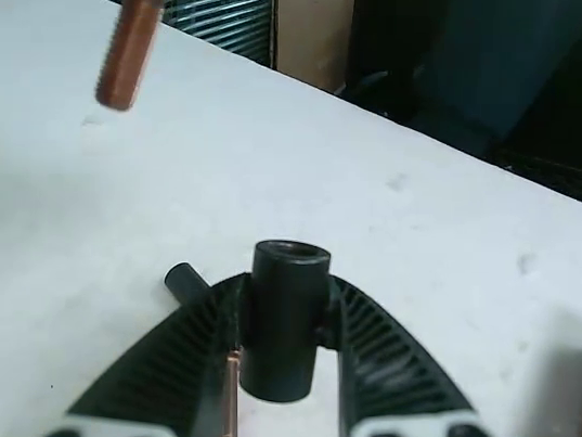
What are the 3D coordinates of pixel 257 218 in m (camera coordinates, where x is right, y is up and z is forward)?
(-0.021, 0.000, 0.311)

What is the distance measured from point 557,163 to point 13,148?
43.1cm

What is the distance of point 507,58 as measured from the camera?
35.8 cm

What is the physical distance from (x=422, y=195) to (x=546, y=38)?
0.138 metres

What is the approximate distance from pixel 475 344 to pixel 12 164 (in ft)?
1.012

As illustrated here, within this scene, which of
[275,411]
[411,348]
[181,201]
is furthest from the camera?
[181,201]

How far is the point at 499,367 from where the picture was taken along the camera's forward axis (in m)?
0.249

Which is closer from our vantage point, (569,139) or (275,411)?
(275,411)

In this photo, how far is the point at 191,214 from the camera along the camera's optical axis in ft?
1.007

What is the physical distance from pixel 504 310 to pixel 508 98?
0.172 metres

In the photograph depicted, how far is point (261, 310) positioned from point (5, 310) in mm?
179

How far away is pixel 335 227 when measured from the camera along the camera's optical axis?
311 millimetres

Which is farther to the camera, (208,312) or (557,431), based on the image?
(557,431)

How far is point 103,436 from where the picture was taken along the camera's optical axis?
75 mm

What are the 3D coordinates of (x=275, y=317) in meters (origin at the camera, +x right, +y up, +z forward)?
(-0.004, -0.024, 0.119)

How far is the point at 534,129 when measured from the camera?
1.329 ft

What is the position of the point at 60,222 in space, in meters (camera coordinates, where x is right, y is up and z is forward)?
(-0.137, -0.003, 0.291)

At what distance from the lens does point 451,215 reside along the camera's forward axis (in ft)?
1.117

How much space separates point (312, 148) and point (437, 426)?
317 millimetres

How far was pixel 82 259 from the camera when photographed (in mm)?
270

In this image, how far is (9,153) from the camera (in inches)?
13.30

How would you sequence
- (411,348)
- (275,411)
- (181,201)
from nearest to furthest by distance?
(411,348) → (275,411) → (181,201)
